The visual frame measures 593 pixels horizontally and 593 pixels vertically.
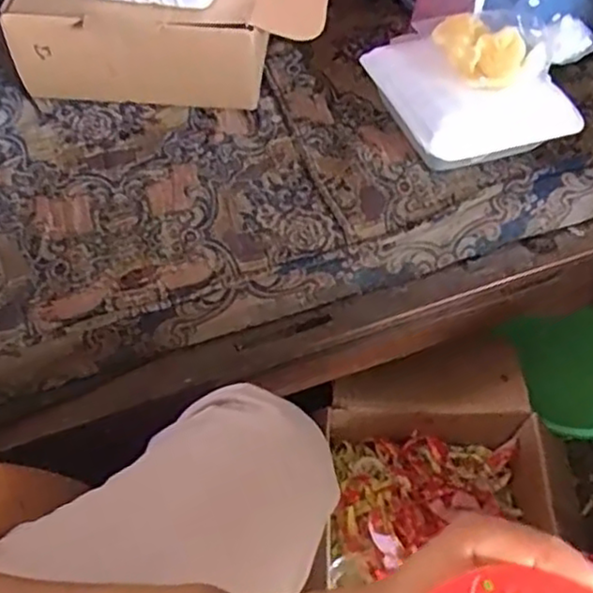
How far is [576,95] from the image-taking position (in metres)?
0.764

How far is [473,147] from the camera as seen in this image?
2.143 feet

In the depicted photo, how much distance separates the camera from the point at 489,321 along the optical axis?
76.1cm

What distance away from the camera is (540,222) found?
706mm

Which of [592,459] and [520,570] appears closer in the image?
[520,570]

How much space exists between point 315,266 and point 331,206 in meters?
0.071

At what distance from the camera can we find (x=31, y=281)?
2.019ft

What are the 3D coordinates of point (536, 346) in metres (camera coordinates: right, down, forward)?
(0.331, 0.068, 0.945)

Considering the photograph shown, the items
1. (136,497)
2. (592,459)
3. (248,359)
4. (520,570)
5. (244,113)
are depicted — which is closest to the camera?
(520,570)

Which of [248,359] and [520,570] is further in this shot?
[248,359]

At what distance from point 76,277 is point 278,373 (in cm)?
21.1

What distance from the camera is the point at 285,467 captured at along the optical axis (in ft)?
1.465

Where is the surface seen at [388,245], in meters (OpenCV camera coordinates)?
(0.090, -0.050, 0.660)

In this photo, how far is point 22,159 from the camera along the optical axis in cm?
69.8

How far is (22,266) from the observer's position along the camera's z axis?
24.56 inches

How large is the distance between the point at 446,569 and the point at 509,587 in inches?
0.65

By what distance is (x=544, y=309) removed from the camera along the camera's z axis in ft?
2.597

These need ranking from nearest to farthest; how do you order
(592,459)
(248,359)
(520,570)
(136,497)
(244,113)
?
(520,570) < (136,497) < (248,359) < (244,113) < (592,459)

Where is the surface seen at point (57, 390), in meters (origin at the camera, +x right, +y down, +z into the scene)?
(-0.212, 0.083, 0.610)

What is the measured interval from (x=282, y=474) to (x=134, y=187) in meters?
0.352

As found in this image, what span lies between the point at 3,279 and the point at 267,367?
256mm

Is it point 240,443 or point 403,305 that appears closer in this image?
point 240,443
